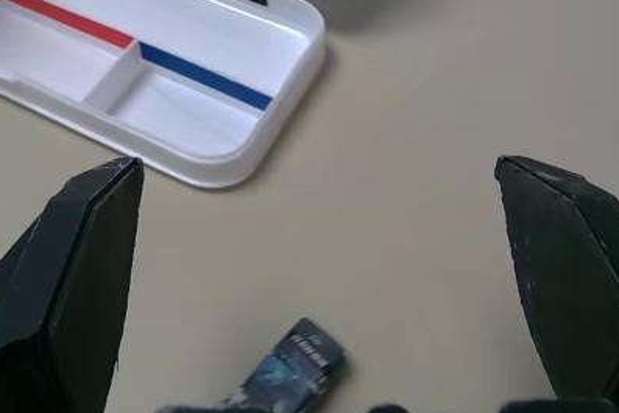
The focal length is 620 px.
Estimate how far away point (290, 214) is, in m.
0.210
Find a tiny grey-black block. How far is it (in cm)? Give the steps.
Position in the image: (293, 367)
Endpoints: (262, 359), (314, 406)
Apparent size = √((314 − 262)² + (406 − 359)²) = 70 px
Real size ≈ 1.9 cm
Depth = focal length × real size ÷ apparent size = 620 × 1.9 ÷ 70 = 16.8 cm
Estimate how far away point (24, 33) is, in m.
0.257
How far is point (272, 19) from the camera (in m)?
0.266
